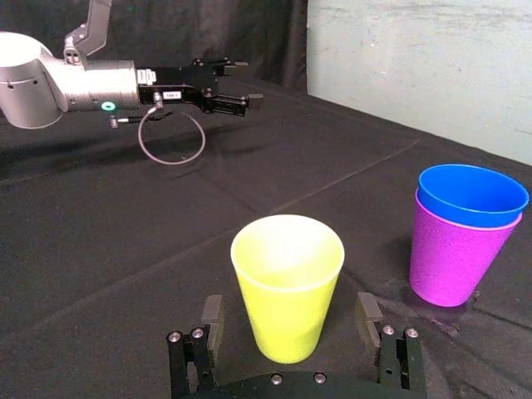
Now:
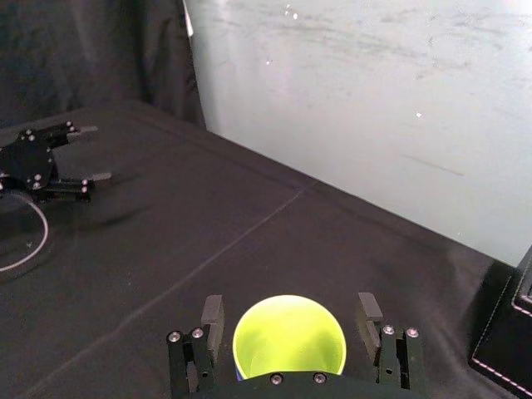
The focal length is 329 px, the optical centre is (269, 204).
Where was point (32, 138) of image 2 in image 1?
[201, 64]
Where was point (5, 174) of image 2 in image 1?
[186, 85]
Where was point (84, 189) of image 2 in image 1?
[243, 103]
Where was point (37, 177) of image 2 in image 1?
[209, 89]
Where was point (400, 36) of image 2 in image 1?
[530, 1]
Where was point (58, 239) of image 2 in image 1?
[207, 156]
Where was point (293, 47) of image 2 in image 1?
[403, 27]
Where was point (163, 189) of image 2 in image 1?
[286, 132]
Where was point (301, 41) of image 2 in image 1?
[412, 20]
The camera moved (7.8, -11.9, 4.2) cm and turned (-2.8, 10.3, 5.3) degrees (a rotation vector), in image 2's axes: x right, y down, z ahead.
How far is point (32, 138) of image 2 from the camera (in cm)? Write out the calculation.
Same point in image 1: (201, 64)
Lens distortion: small
Without the rotation = (201, 64) rotated by (2.8, -10.3, -5.3) degrees = (119, 46)
Parallax in y = 46 - 138 = -92 px
Pixels from centre = 46 - 204 = -158 px
Depth = (focal length · move down - pixels from centre · move ahead) / parallax = (329 · (-11.9) - (-158) · 4.2) / (-92) = (-3915.1 - (-663.6)) / (-92) = -3251.5 / (-92) = 35.3 cm
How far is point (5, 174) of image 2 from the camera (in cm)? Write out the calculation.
Same point in image 1: (186, 85)
Lens distortion: small
Without the rotation = (186, 85) rotated by (2.8, -10.3, -5.3) degrees = (104, 69)
Parallax in y = 69 - 174 = -105 px
Pixels from centre = 69 - 204 = -135 px
Depth = (focal length · move down - pixels from centre · move ahead) / parallax = (329 · (-11.9) - (-135) · 4.2) / (-105) = (-3915.1 - (-567)) / (-105) = -3348.1 / (-105) = 31.9 cm
